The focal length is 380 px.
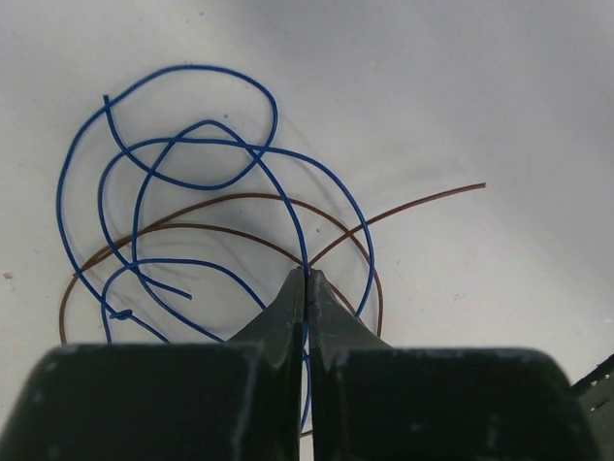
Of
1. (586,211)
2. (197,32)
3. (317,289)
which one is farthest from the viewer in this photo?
(586,211)

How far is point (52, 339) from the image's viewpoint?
18.2 centimetres

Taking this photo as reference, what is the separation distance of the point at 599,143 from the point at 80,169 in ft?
0.732

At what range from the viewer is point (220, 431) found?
3.0 centimetres

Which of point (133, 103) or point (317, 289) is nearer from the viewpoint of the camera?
point (317, 289)

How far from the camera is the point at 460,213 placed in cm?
16.8

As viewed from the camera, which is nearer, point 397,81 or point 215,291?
point 397,81

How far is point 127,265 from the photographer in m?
0.172

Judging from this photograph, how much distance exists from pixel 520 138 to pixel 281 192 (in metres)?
0.105

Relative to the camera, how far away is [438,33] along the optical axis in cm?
14.9

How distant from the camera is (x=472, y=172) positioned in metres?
0.164

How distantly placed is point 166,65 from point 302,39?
0.180 ft

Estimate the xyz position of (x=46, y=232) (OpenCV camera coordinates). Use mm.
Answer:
(-116, 1, 168)

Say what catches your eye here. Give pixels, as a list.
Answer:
- blue cable [230,144]
- brown cable [423,200]

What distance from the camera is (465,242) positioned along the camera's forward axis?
0.564ft

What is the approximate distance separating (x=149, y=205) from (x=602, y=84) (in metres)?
0.197

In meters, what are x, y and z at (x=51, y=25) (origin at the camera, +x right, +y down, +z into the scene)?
(-0.098, -0.079, 0.147)

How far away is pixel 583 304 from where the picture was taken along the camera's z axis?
0.595 feet
